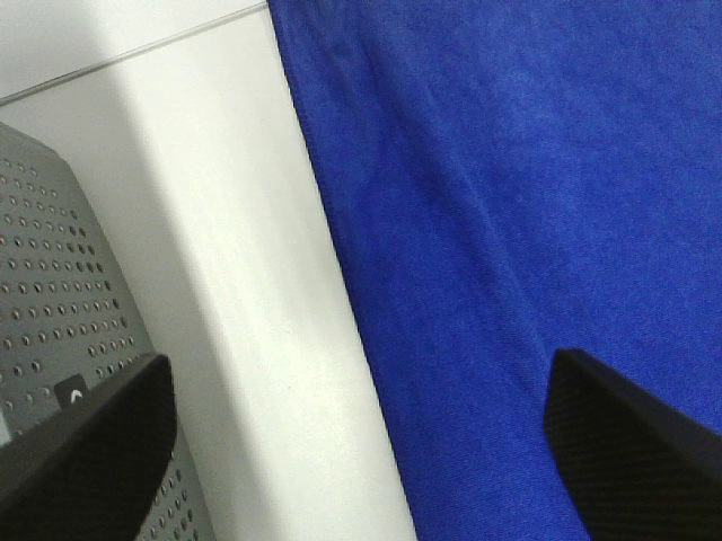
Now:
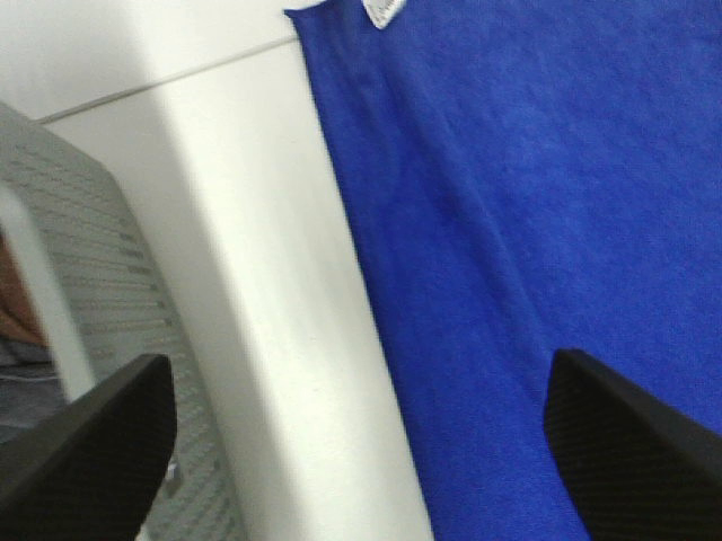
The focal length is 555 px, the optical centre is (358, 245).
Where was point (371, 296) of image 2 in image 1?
[349, 284]
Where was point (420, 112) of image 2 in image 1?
[399, 82]
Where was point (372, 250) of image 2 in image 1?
[350, 234]
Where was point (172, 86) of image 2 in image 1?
[132, 62]
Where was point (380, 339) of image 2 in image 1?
[360, 329]
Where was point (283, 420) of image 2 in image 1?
[258, 416]
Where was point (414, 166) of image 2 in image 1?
[394, 142]
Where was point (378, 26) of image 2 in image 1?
out of view
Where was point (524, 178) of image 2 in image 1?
[513, 152]
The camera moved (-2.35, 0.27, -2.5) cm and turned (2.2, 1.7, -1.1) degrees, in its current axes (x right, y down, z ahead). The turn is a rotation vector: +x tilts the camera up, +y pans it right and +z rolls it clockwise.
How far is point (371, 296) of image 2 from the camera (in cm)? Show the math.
In image 1: (349, 284)
Lens distortion: small
Corrected for the turn = (349, 284) rotated by (-2.2, -1.7, 1.1) degrees = (331, 305)
Parallax in x = 331 - 371 = -40 px
Pixels from centre = 331 - 358 = -27 px
Depth = (focal length × move right - pixels from centre × move ahead) / parallax = (555 × (-2.35) - (-27) × (-2.5)) / (-40) = (-1304.25 - 67.5) / (-40) = -1371.75 / (-40) = 34.3 cm
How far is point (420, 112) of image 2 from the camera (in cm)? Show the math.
In image 1: (399, 82)
Lens distortion: small
Corrected for the turn = (399, 82) rotated by (-2.2, -1.7, 1.1) degrees = (385, 106)
Parallax in x = 385 - 420 = -35 px
Pixels from centre = 385 - 358 = 27 px
Depth = (focal length × move right - pixels from centre × move ahead) / parallax = (555 × (-2.35) - 27 × (-2.5)) / (-35) = (-1304.25 - (-67.5)) / (-35) = -1236.75 / (-35) = 35.3 cm
